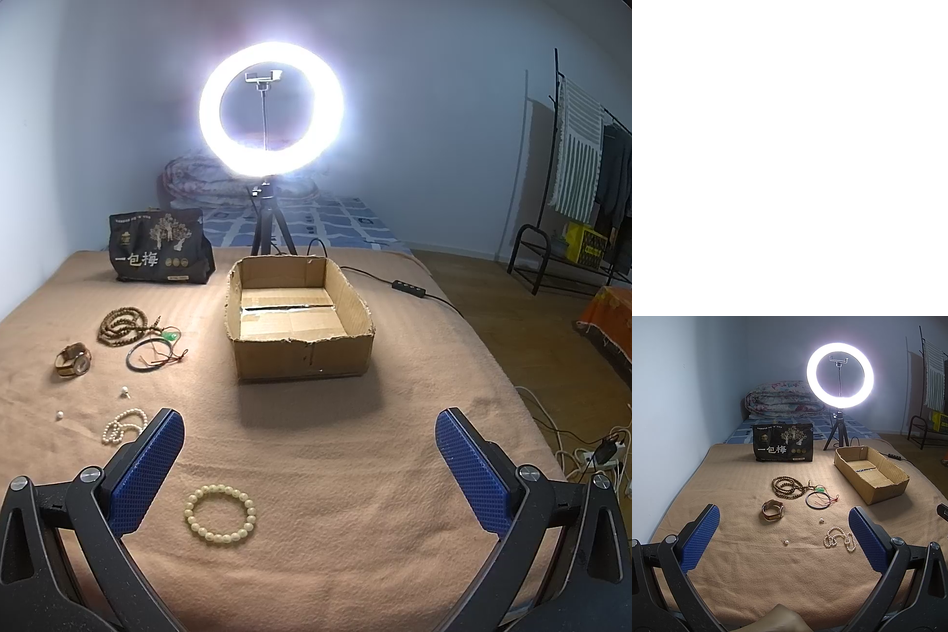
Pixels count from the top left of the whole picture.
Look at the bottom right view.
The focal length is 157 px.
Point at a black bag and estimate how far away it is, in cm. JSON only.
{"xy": [783, 442], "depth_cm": 60.9}
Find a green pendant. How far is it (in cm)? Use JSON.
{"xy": [819, 489], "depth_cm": 46.5}
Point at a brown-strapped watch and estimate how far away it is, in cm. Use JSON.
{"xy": [773, 509], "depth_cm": 40.2}
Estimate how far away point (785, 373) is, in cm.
155.6
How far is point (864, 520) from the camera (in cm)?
8.6
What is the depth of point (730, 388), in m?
1.012
